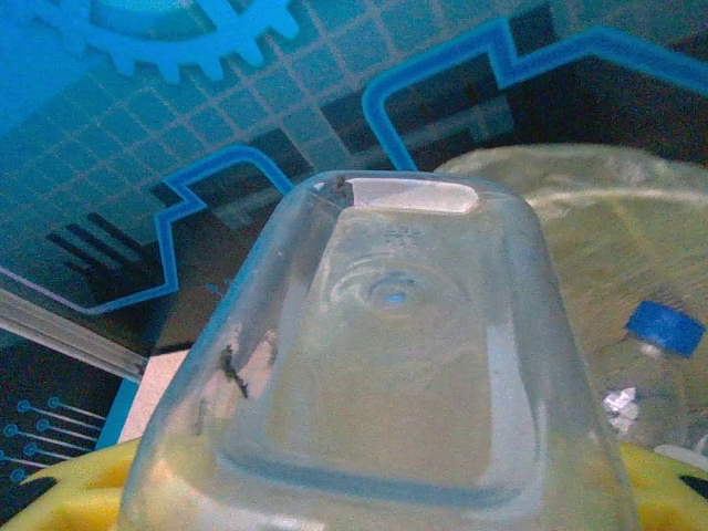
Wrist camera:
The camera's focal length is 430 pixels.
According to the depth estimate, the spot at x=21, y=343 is 27.1 inches from the camera.
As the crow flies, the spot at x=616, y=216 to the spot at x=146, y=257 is 20.7 inches.
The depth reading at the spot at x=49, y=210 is 19.5 inches.
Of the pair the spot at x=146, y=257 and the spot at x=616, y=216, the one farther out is the spot at x=146, y=257.
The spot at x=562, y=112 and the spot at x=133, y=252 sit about 19.6 inches from each other.
